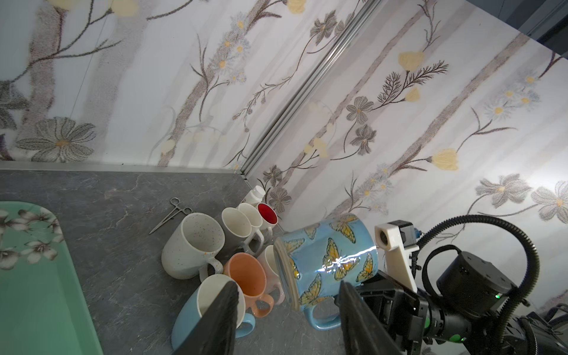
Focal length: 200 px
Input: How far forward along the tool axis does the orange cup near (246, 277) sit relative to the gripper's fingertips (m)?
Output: 0.219
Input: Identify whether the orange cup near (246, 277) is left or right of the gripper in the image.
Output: left
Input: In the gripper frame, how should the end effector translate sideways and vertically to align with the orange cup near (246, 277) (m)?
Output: left: 0.089 and down: 0.274
